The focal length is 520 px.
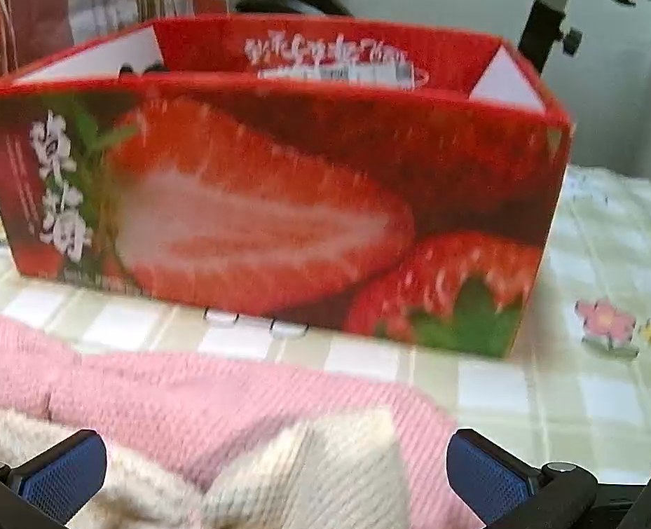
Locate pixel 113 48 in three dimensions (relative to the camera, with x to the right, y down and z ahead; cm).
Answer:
(-16.3, -17.5, 36.6)

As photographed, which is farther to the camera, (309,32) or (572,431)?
(309,32)

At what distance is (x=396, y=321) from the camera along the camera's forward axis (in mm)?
259

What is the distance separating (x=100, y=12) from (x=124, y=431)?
80.0 cm

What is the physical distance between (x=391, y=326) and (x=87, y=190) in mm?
174

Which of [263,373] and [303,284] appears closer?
[263,373]

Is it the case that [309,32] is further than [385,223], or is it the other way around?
[309,32]

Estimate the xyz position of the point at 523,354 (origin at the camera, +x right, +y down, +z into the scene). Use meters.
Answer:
(0.106, 0.046, 0.263)

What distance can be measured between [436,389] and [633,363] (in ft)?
0.410

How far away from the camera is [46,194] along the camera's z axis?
26.2 centimetres

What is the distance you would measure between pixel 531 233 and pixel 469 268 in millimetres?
33

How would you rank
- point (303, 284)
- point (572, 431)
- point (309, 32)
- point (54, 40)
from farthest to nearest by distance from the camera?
point (54, 40) → point (309, 32) → point (303, 284) → point (572, 431)

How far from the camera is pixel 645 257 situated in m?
0.357

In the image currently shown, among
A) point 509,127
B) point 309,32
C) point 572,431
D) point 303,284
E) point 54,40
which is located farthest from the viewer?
point 54,40

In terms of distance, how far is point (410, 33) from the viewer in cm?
38.6

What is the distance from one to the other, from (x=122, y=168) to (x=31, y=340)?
0.314 feet

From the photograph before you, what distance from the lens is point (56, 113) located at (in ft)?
0.761

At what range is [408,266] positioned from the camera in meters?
0.239

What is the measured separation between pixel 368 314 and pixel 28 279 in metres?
0.219

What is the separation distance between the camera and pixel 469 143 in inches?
7.92

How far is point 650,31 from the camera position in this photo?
0.959 m

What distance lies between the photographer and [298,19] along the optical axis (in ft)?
1.303

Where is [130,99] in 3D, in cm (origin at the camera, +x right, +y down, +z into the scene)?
(-8.7, -7.7, 22.1)
